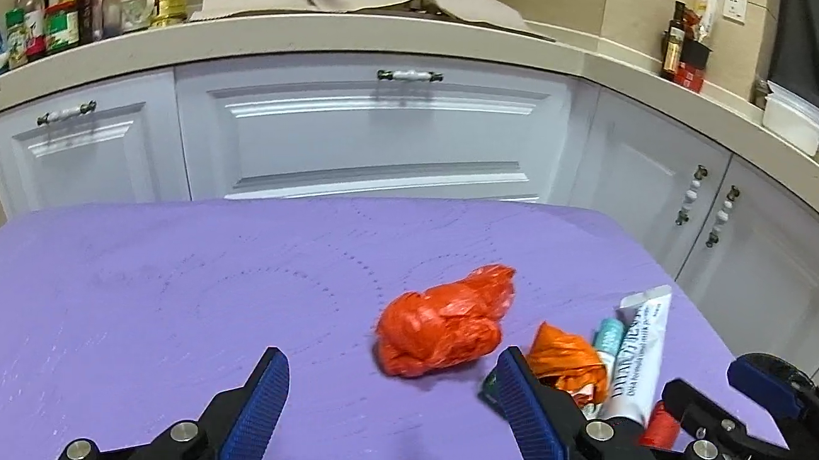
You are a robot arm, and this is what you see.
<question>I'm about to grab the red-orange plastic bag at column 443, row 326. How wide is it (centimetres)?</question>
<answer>4.5 cm.</answer>
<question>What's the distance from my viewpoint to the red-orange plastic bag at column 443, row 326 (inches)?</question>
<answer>8.0 in.</answer>
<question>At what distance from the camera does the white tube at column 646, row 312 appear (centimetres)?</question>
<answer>22.7 cm.</answer>
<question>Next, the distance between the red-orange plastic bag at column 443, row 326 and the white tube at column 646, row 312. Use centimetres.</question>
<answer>15.0 cm.</answer>
